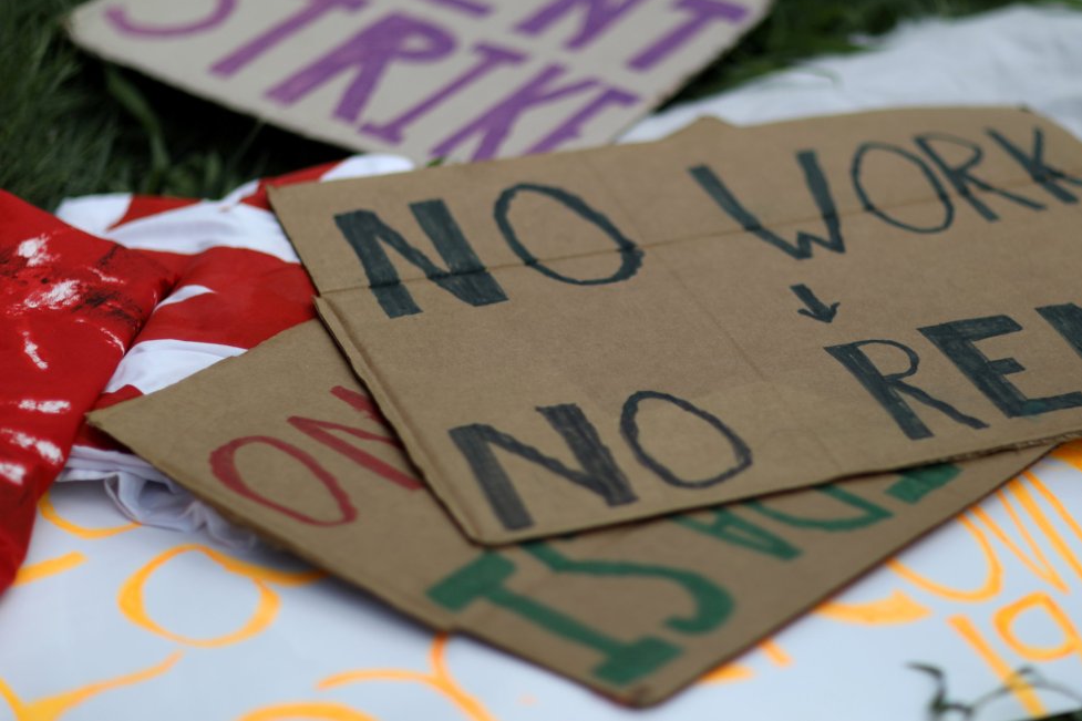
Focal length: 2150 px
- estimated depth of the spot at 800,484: 1.3 meters
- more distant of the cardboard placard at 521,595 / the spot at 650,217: the spot at 650,217
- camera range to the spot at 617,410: 1.3 meters
